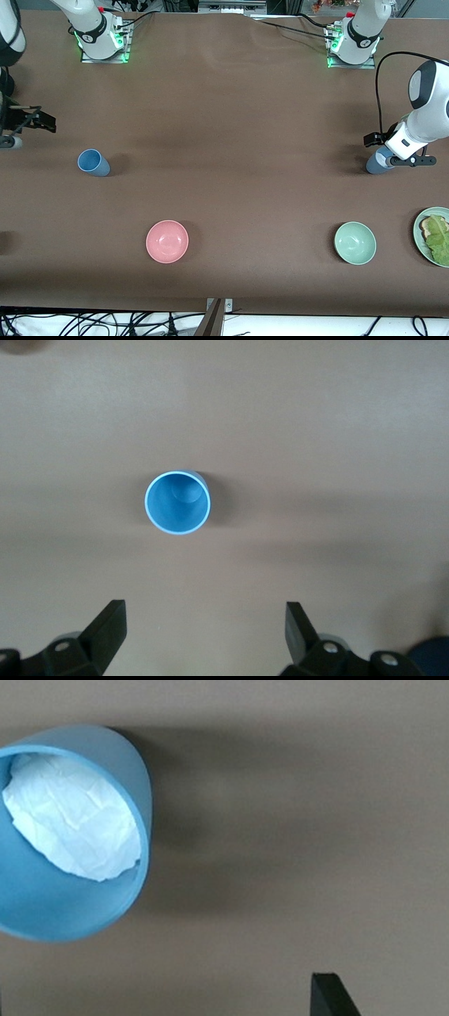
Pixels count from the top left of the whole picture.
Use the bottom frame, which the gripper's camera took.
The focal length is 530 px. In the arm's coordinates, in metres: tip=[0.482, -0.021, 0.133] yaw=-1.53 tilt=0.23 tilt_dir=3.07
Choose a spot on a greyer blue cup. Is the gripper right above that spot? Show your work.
Greyer blue cup: pixel (2, 874)
Going straight down, the gripper lands at: (176, 818)
Offset right in the picture ≈ -0.072 m
Offset up in the picture ≈ 0.005 m, after correcting for the viewing angle (in raw pixels, the point is below the landing spot)
Picture right, in the arm's axes = (cos(yaw), sin(yaw)) = (cos(-1.53), sin(-1.53)) = (0.041, -0.999)
Picture up, in the arm's axes = (-sin(yaw), cos(yaw)) = (0.999, 0.041)
Move = offset right · picture right + offset up · picture up = -0.072 · (0.041, -0.999) + 0.005 · (0.999, 0.041) = (0.002, 0.072) m
Target = tip + move = (0.482, -0.021) + (0.002, 0.072) = (0.484, 0.051) m
Length of the move = √(0.002² + 0.072²) = 0.072 m
Lined up (within 0.02 m)? 0.072 ≥ 0.02, so no
